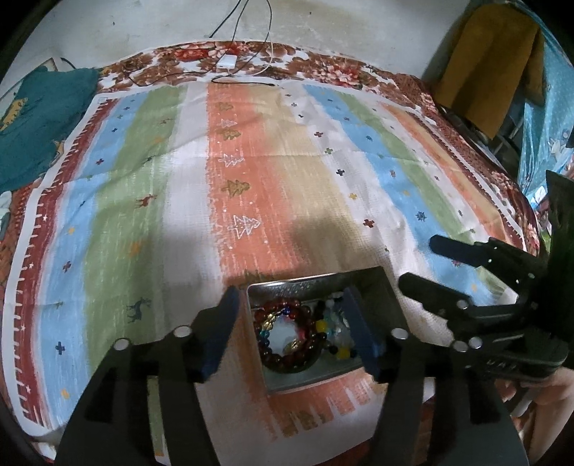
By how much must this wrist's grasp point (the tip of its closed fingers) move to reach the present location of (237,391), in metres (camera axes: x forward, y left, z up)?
(0.038, 0.051, -0.114)

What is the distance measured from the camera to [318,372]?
19.8cm

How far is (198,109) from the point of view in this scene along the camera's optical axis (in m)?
0.418

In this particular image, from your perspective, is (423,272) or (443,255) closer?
(443,255)

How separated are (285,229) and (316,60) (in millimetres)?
898

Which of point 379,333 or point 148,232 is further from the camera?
point 148,232

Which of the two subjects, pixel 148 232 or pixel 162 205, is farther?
pixel 162 205

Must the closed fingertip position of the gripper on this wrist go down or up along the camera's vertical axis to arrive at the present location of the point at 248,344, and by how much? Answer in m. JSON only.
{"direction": "down", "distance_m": 0.075}

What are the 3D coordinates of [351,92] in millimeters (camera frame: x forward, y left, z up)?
(697, -233, 557)

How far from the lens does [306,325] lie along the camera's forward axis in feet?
0.720

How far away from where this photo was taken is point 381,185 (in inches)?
15.54

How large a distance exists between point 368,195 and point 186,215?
297 mm

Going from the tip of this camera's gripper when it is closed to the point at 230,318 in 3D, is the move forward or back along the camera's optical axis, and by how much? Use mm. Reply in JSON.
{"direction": "back", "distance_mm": 38}

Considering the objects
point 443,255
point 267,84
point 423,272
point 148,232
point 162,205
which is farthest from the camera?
point 267,84

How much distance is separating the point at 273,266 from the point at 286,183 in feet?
0.484

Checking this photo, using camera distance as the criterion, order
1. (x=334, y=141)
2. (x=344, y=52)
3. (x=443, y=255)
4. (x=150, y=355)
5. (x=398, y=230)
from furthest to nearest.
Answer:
(x=344, y=52)
(x=334, y=141)
(x=398, y=230)
(x=443, y=255)
(x=150, y=355)

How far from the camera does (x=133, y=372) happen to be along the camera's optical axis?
0.168 feet

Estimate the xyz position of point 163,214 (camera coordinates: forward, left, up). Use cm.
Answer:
(26.2, 17.3, 3.0)

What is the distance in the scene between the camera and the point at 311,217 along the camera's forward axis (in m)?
0.316

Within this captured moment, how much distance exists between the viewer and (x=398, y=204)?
1.235ft

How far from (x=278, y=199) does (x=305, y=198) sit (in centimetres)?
4.4

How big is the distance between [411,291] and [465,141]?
1224mm

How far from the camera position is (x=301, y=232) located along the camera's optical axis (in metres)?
0.298

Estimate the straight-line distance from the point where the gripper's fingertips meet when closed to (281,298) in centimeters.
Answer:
9.1

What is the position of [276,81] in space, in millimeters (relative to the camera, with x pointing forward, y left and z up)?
(600, 47, 514)

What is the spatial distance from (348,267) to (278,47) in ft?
3.119

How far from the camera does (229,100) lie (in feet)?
1.517
